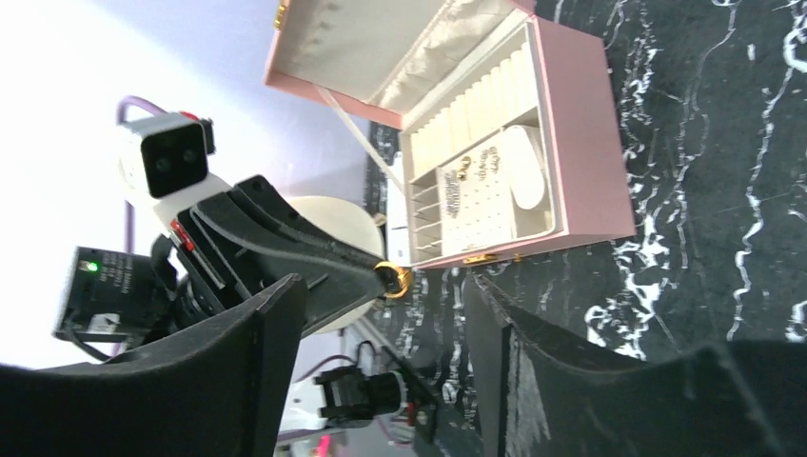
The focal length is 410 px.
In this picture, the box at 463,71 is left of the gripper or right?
right
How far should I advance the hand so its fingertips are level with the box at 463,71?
11.6in
